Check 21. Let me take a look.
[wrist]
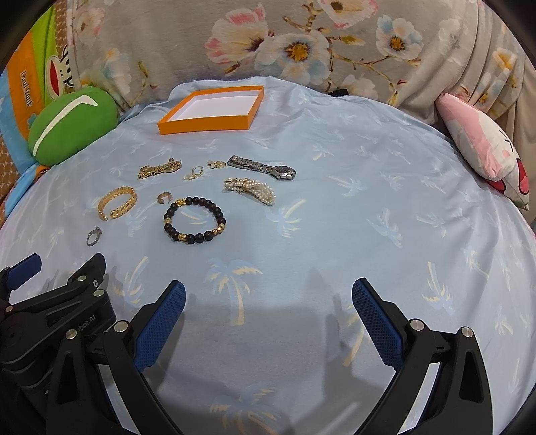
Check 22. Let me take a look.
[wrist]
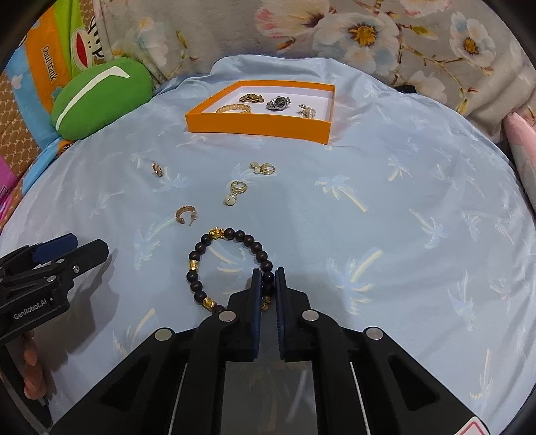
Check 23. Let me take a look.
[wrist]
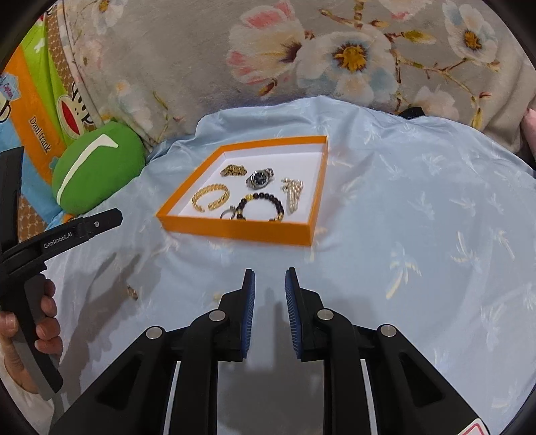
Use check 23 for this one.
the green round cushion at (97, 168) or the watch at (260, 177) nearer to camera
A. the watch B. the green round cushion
A
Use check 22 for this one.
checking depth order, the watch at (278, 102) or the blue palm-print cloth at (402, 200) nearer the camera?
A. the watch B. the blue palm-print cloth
B
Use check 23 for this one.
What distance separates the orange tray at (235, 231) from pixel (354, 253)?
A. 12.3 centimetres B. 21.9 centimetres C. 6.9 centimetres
A
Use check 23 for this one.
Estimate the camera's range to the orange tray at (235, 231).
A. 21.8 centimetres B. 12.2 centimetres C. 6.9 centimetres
A
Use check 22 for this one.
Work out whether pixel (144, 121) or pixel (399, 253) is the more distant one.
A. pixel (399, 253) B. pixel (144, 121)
B
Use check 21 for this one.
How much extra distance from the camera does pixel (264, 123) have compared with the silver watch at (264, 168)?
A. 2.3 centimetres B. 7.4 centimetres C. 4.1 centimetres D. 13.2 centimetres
D
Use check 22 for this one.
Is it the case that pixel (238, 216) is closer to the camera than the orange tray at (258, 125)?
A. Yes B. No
A
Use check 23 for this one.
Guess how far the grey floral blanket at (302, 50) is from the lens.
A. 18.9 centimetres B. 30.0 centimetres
B
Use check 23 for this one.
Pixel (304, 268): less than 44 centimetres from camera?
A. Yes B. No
A
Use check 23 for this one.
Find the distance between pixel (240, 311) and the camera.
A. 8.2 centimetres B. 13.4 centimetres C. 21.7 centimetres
A
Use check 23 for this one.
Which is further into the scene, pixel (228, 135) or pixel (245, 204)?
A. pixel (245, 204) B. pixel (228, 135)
B
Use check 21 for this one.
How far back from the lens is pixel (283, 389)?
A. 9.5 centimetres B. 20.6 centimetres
A
